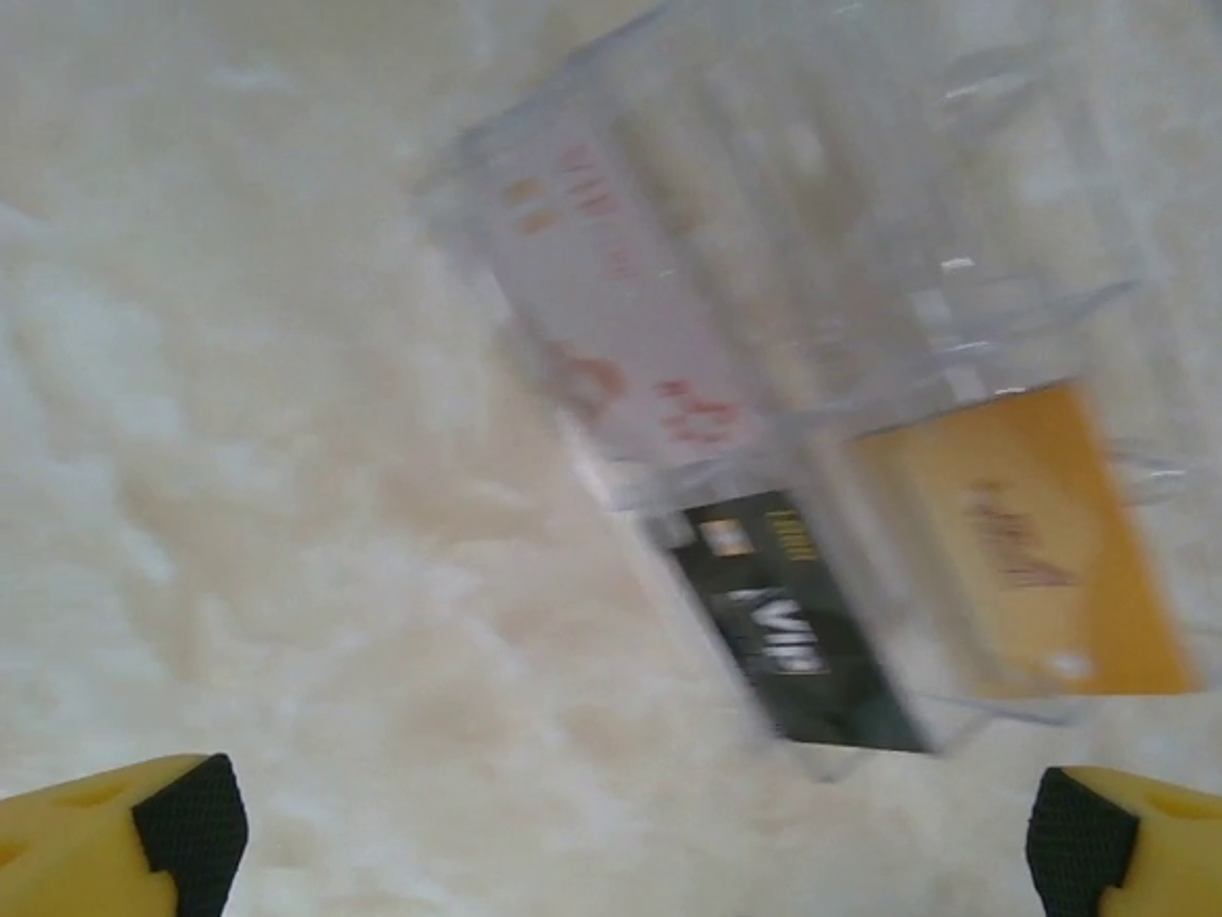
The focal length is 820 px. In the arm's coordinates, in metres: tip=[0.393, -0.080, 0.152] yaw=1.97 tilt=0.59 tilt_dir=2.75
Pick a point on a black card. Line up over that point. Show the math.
Black card: pixel (760, 579)
Going straight down, the gripper lands at: (413, 608)
Offset right in the picture: about 0.086 m
Offset up in the picture: about 0.008 m
Picture right, in the arm's axes = (cos(yaw), sin(yaw)) = (cos(1.97), sin(1.97)) = (-0.389, 0.921)
Picture up, in the arm's axes = (-sin(yaw), cos(yaw)) = (-0.921, -0.389)
Move = offset right * picture right + offset up * picture up = 0.086 * (-0.389, 0.921) + 0.008 * (-0.921, -0.389) = (-0.041, 0.076) m
Target = tip + move = (0.393, -0.080) + (-0.041, 0.076) = (0.352, -0.004) m
Length of the move = sqrt((-0.041)^2 + 0.076^2) = 0.086 m
Lined up before the move (within 0.02 m)? 0.086 >= 0.02, so no
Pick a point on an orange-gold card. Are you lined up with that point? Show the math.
Orange-gold card: pixel (1009, 492)
Going straight down, the gripper lands at: (413, 608)
Offset right in the picture: about 0.122 m
Offset up in the picture: about 0.033 m
Picture right, in the arm's axes = (cos(yaw), sin(yaw)) = (cos(1.97), sin(1.97)) = (-0.389, 0.921)
Picture up, in the arm's axes = (-sin(yaw), cos(yaw)) = (-0.921, -0.389)
Move = offset right * picture right + offset up * picture up = 0.122 * (-0.389, 0.921) + 0.033 * (-0.921, -0.389) = (-0.078, 0.100) m
Target = tip + move = (0.393, -0.080) + (-0.078, 0.100) = (0.315, 0.020) m
Length of the move = sqrt((-0.078)^2 + 0.100^2) = 0.127 m
Lined up (within 0.02 m)? 0.127 >= 0.02, so no
